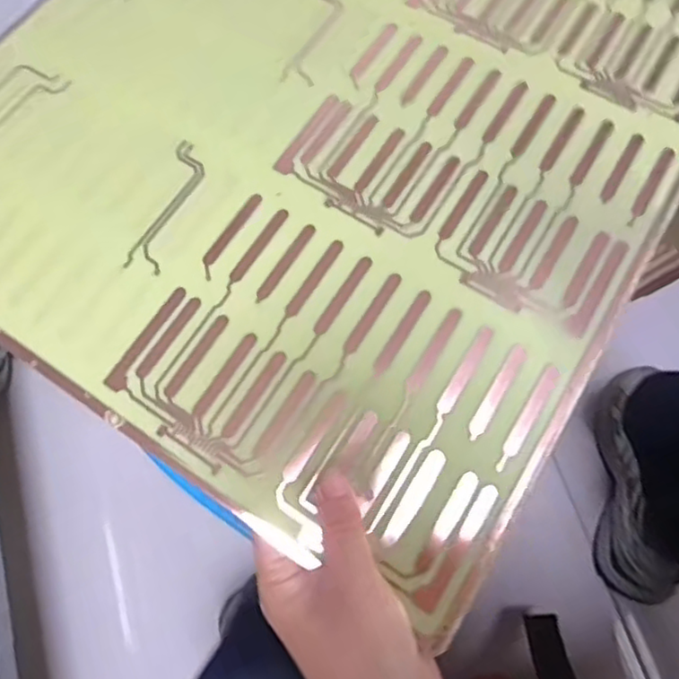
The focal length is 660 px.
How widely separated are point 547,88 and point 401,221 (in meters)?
0.136

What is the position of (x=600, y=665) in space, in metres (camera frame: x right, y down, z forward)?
(0.286, 0.356, 0.787)

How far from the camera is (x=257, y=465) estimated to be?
0.339 metres

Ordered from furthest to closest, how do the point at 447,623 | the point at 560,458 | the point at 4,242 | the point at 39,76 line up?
the point at 560,458
the point at 39,76
the point at 4,242
the point at 447,623

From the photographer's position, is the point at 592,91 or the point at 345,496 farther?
the point at 592,91

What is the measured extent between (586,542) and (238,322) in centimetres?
62.5

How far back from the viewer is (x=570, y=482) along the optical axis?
83.3 cm

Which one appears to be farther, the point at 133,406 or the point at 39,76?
the point at 39,76

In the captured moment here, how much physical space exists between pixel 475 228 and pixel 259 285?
0.422ft

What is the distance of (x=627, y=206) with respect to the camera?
384 millimetres

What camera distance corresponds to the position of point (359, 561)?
0.315 metres

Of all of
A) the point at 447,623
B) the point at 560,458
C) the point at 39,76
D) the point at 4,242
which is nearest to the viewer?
the point at 447,623

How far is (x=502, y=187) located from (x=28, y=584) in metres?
0.687

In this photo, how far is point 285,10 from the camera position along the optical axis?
16.82 inches

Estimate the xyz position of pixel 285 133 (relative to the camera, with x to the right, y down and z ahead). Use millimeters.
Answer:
(-34, -130, 397)

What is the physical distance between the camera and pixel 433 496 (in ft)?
1.119

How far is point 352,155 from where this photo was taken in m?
0.392

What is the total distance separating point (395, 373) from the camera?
356mm

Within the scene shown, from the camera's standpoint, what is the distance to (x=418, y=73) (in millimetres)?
412

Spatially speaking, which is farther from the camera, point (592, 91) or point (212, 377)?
point (592, 91)

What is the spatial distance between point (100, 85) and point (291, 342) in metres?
0.218

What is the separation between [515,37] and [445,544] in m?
0.318

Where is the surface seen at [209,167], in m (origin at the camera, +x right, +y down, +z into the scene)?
(-0.080, -0.106, 0.389)
